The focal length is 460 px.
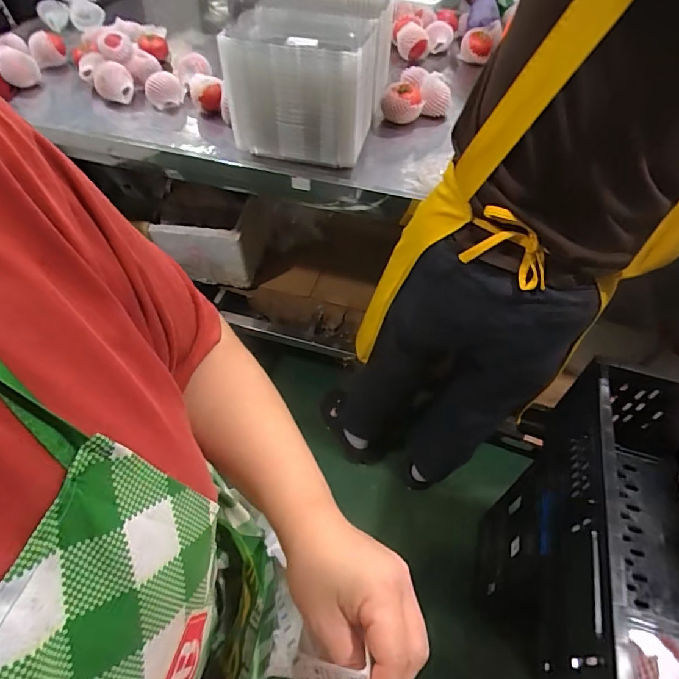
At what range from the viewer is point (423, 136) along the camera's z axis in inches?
44.54

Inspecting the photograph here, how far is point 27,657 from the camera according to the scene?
0.184 metres

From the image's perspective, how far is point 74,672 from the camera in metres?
0.203

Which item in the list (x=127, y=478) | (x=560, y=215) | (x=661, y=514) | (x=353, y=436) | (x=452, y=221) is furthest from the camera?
(x=353, y=436)

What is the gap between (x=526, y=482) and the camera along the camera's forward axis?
1.032m

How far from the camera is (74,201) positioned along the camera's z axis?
231 millimetres

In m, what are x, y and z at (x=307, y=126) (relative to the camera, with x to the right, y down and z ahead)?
(-0.067, -0.457, 0.955)

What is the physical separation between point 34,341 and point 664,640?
79.1 cm

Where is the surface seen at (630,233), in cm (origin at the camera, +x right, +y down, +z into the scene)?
(39.6, -14.4, 60.8)

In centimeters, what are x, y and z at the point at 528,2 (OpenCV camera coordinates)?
(23.1, -41.2, 53.5)

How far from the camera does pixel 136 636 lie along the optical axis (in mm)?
224

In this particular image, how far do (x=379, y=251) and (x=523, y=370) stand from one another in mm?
928

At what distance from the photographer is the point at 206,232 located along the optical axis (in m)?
1.426

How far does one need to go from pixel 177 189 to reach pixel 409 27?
985 mm

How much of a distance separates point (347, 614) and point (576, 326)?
574 millimetres

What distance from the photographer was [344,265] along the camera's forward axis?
1.707 metres

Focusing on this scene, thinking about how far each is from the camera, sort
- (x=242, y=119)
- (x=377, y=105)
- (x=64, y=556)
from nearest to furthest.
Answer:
(x=64, y=556)
(x=242, y=119)
(x=377, y=105)

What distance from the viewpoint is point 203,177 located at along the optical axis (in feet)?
3.564

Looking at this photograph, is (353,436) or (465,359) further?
(353,436)

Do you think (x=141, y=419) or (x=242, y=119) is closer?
(x=141, y=419)

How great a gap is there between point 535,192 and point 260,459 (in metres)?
0.506

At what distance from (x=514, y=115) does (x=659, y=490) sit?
2.201 ft

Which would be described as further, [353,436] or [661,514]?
[353,436]
